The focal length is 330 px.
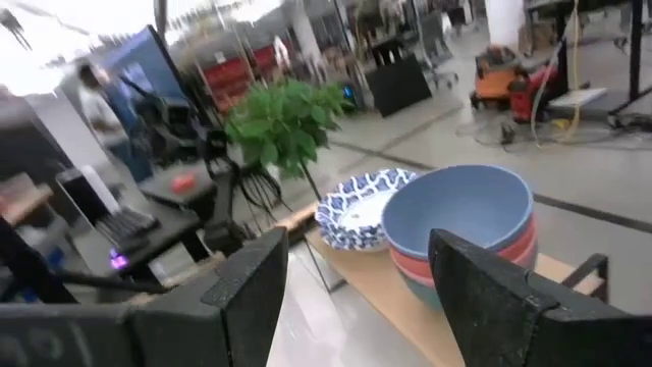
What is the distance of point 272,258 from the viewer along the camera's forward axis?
8.5 cm

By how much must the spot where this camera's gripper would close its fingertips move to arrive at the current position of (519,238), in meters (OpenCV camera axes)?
(0.158, 0.028, 0.178)

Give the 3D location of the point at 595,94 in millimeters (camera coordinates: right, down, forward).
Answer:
(1970, -667, 2395)

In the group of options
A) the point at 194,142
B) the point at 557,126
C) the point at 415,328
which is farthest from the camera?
the point at 557,126

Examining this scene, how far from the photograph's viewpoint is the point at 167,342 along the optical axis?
4.0 cm

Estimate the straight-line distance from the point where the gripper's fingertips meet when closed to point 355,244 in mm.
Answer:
393

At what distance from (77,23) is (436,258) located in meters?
4.42

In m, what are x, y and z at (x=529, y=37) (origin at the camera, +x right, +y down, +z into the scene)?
(1.946, -1.423, 3.143)

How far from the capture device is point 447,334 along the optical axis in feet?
1.12

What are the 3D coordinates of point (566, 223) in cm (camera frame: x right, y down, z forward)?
(120.0, 19.3, 163.4)

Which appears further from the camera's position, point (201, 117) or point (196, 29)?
point (196, 29)

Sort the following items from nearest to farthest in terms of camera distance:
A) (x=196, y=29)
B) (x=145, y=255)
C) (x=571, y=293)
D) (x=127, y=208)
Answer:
(x=571, y=293), (x=145, y=255), (x=127, y=208), (x=196, y=29)

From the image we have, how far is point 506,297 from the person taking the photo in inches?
2.59

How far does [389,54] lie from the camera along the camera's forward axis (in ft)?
12.38

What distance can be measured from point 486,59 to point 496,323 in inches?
144.19

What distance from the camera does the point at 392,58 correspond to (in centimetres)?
378.9

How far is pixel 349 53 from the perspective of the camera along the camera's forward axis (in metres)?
3.96

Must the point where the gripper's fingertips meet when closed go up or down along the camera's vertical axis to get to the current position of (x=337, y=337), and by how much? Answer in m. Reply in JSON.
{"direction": "down", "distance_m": 0.249}

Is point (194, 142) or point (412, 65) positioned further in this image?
point (412, 65)

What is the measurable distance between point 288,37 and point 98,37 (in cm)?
198.1

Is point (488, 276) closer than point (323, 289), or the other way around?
point (488, 276)

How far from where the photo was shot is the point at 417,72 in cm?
376.0

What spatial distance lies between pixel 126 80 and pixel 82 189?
26.02 inches

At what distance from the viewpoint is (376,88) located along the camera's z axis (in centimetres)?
371.5

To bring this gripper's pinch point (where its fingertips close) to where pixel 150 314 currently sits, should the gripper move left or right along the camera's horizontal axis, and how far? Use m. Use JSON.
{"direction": "left", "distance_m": 0.031}

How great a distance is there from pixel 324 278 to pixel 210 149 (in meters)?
0.38

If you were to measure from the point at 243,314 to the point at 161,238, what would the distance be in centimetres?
111.4
